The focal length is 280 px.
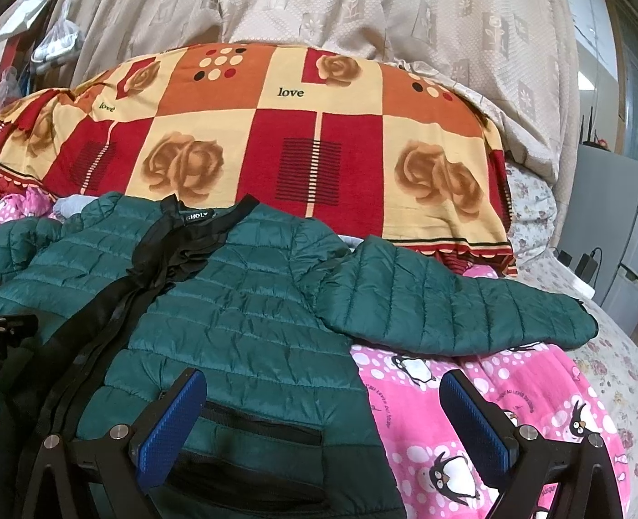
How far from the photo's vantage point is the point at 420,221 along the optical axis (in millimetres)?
496

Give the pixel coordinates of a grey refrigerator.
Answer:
[625,232]

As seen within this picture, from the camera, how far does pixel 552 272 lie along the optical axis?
511 mm

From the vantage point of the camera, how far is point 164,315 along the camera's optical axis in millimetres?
222

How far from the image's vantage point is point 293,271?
1.234 ft

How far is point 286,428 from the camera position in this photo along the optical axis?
155mm

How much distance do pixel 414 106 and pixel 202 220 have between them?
1.638ft

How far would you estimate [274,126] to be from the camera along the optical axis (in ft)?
1.73

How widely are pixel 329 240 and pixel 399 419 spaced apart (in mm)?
281

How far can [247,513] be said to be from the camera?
9.8cm

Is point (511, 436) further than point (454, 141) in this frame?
No

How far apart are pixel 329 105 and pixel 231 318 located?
493 mm

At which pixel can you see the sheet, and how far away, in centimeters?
(430, 387), 25.4 centimeters

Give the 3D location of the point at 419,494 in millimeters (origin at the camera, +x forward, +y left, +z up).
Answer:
(136, -72, -161)

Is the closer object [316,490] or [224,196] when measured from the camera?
[316,490]

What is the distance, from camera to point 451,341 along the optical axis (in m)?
0.28

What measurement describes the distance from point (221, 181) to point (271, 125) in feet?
0.51

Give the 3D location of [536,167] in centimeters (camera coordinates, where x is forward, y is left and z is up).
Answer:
(56.0, -58.0, 27.0)

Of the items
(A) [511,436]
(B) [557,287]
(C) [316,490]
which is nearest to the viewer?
(A) [511,436]
